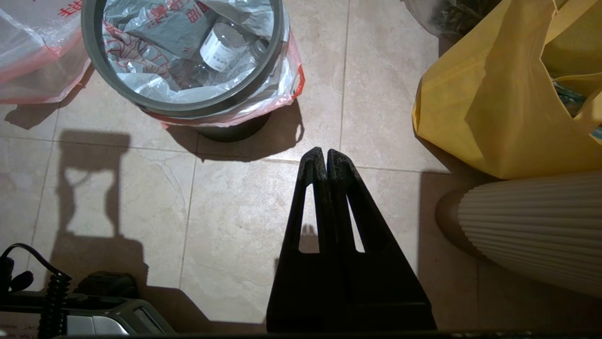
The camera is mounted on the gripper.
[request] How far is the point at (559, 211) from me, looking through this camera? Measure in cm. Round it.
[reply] About 34 centimetres
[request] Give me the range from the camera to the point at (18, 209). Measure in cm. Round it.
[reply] About 63 centimetres
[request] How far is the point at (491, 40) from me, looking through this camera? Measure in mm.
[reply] About 434 millimetres
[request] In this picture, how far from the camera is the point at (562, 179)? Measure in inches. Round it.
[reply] About 14 inches
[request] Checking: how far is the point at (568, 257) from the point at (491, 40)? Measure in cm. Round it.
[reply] About 31 centimetres
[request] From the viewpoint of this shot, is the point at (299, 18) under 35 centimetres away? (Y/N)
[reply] N
